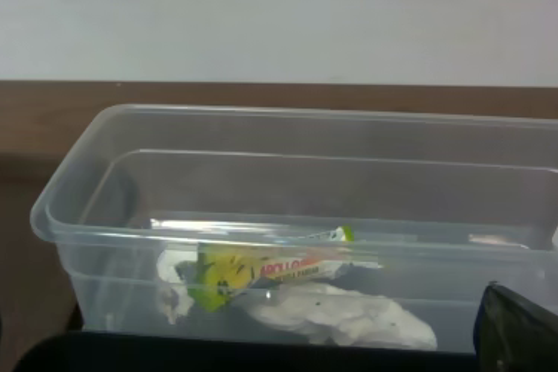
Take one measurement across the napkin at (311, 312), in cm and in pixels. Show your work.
Physical size ≈ 9.8 cm
Endpoints: (235, 305), (429, 324)
Apparent size = √((429 − 235)² + (324 − 305)²) = 195 px
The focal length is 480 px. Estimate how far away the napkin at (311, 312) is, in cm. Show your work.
Distance from the camera = focal length × physical size / apparent size = 480 × 9.8 / 195 = 24.1 cm
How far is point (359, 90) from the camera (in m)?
0.60
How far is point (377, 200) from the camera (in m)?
0.35
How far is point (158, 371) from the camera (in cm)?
24.3
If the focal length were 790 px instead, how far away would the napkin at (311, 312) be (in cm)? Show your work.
Distance from the camera = focal length × physical size / apparent size = 790 × 9.8 / 195 = 39.7 cm
